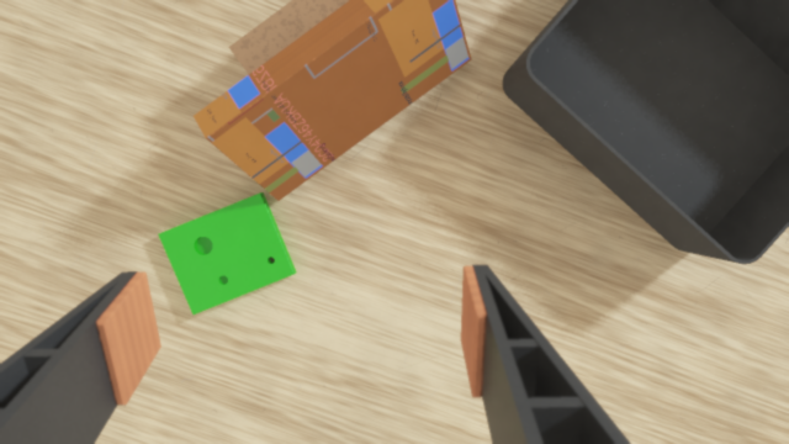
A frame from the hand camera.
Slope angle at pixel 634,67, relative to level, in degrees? about 0 deg
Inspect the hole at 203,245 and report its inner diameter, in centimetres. about 1 cm
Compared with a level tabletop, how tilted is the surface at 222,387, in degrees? about 0 deg
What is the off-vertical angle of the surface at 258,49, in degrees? about 90 deg
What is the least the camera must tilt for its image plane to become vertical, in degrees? about 86 deg
